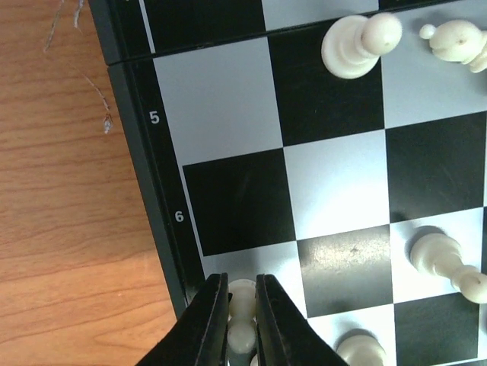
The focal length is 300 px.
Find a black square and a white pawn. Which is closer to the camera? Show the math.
Black square: at (239, 194), depth: about 9.5 cm
White pawn: at (355, 41), depth: about 7.0 cm
Compare the depths: 7.0 < 9.5
Closer to the camera: white pawn
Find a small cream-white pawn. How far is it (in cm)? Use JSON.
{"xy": [457, 41], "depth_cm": 8.3}
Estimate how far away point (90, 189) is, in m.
0.109
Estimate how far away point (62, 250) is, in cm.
11.5
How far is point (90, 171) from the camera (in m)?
0.108
